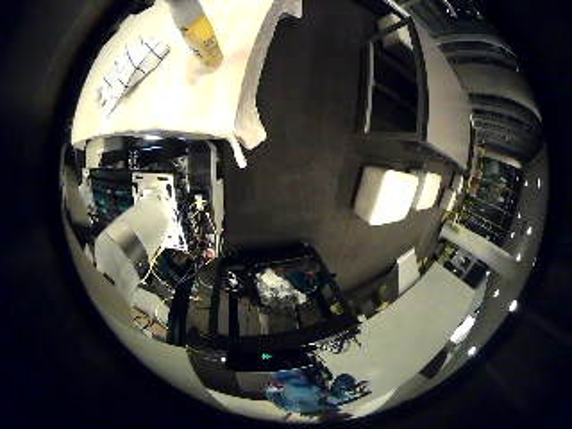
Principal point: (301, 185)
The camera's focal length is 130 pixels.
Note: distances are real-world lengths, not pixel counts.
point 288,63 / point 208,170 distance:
94.1 centimetres
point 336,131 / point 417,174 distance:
157.8 centimetres
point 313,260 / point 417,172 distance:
192.1 centimetres
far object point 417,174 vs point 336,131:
Point 417,174
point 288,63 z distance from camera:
83.0 centimetres
